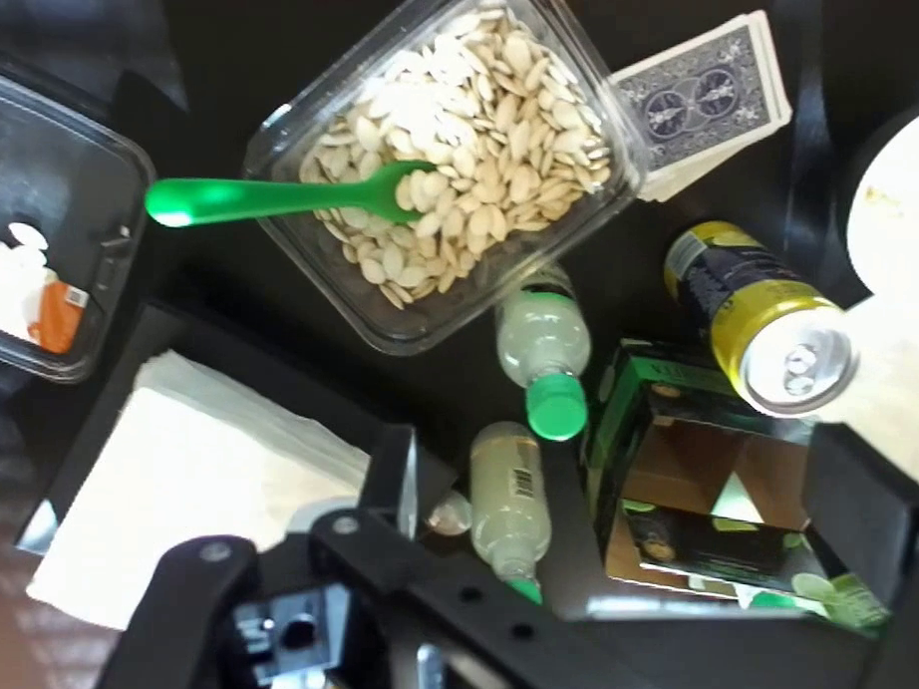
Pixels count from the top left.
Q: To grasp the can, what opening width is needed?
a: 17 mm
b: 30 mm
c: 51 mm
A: c
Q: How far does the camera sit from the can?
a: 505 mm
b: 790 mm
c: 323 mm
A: c
